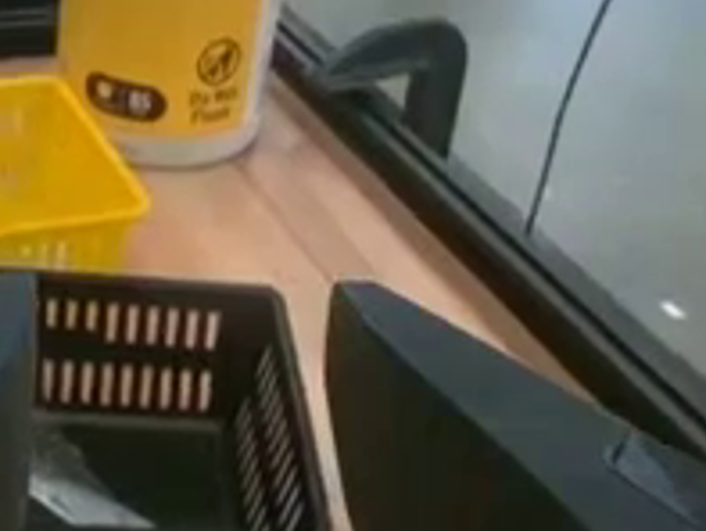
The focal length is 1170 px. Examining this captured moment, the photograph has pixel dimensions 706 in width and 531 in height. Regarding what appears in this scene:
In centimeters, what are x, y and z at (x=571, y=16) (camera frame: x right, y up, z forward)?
(55.2, 65.1, 315.3)

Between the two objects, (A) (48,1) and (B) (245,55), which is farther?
(A) (48,1)

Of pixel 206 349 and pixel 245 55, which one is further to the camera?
pixel 245 55

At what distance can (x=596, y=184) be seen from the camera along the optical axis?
2440 millimetres

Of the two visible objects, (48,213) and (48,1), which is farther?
(48,1)

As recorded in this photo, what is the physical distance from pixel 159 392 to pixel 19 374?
32.8cm

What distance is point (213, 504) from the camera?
1.276 ft

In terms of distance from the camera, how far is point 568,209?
7.677 ft

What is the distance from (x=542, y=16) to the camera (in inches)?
122.82

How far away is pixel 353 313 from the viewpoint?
103 millimetres

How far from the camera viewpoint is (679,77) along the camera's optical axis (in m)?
2.957

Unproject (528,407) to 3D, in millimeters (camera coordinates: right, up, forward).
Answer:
(11, -9, 84)

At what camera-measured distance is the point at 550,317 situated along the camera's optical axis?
49.8 cm

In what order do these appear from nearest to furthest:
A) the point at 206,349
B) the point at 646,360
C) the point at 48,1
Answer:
the point at 206,349
the point at 646,360
the point at 48,1

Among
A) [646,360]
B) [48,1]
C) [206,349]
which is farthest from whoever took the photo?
[48,1]

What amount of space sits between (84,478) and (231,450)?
5.3 centimetres

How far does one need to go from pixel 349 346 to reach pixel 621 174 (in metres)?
2.461

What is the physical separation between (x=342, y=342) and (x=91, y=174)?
1.221 feet

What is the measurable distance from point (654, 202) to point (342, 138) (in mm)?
1902

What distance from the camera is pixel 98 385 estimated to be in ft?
1.326

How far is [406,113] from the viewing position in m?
0.665

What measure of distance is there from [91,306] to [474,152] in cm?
210.4

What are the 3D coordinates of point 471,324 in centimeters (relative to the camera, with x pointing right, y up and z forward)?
(4.5, -2.3, 50.4)
